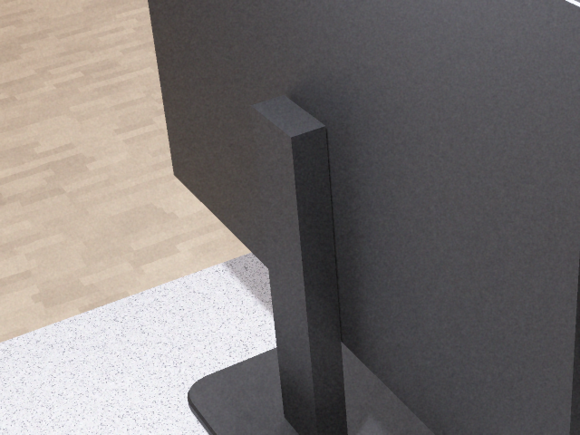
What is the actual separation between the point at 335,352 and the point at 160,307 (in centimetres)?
27.9

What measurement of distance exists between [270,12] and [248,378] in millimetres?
329

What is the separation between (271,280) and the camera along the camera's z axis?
2.873ft

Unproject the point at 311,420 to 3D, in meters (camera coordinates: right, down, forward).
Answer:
(0.016, 0.148, 0.895)

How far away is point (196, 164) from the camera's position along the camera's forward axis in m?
1.02

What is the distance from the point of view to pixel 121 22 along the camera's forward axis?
12.904 feet

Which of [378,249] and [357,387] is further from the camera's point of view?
[357,387]

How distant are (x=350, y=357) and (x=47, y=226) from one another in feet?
6.56

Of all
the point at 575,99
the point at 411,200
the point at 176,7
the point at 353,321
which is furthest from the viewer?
the point at 176,7

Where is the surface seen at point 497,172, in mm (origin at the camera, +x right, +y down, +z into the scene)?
(104, -23, 614)

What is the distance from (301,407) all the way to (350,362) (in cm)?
10.4

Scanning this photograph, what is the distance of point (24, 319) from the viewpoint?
2.59 meters

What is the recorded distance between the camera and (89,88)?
3.53 m

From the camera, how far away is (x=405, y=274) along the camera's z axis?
742mm

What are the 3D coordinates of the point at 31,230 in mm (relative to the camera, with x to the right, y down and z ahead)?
(-611, 31, 2890)

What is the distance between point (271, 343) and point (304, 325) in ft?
0.67

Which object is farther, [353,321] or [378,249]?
[353,321]

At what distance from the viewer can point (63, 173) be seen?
3.11 m

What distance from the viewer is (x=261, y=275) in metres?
1.13

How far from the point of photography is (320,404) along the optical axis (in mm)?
881

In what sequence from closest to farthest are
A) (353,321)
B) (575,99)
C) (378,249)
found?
1. (575,99)
2. (378,249)
3. (353,321)

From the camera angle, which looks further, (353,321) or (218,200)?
(218,200)

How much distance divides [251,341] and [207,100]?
8.73 inches
